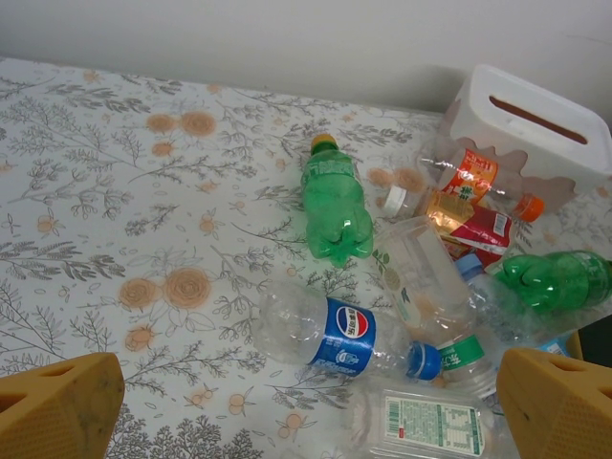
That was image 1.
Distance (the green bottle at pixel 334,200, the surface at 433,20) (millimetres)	307
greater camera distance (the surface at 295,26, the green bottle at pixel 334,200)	surface at 295,26
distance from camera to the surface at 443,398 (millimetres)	276
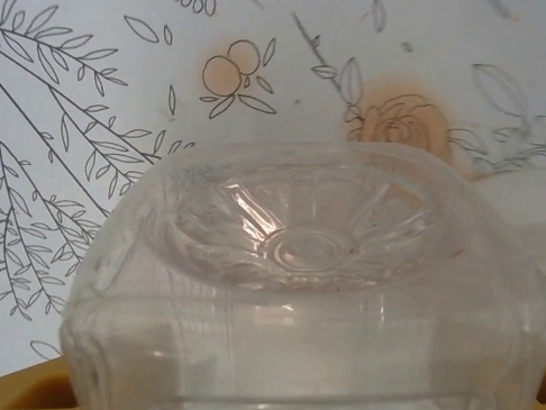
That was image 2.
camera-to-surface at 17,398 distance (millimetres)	67
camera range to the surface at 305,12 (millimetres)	108
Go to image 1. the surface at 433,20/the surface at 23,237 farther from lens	surface at 433,20
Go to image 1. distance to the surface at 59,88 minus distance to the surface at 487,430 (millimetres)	145
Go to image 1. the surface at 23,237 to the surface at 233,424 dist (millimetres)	239
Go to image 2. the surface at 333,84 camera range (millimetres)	115
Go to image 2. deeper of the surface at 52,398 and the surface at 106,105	surface at 106,105
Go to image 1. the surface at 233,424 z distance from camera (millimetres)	286
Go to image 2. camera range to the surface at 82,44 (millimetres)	108
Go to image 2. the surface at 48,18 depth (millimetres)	106
